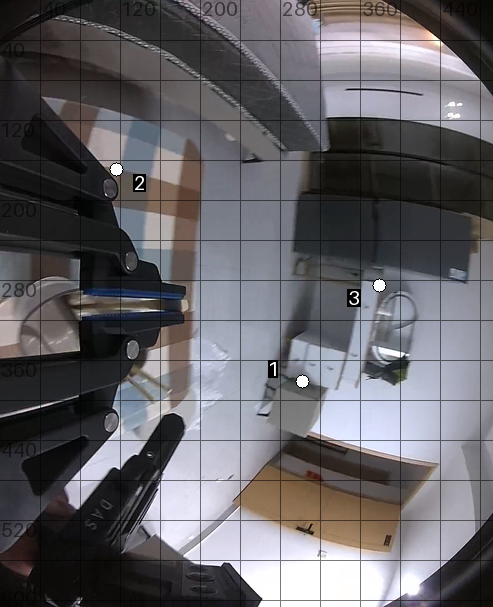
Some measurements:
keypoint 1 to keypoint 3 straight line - 1.05 meters.
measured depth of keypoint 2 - 0.29 meters.
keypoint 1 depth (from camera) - 1.93 meters.
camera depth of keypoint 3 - 1.42 meters.
